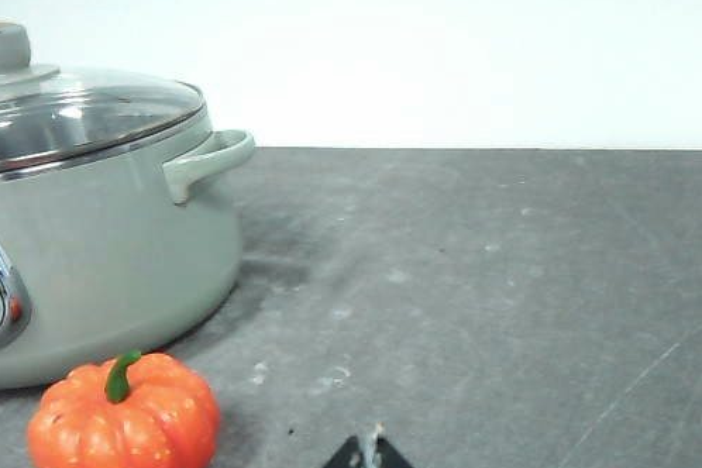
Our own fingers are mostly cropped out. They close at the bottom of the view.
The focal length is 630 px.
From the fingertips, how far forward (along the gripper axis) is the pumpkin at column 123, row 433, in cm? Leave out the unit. 12.2
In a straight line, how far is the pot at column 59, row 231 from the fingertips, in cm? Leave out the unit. 26.5
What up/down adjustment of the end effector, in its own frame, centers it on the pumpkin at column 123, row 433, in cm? 6.8 down
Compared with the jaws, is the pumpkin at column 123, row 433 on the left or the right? left
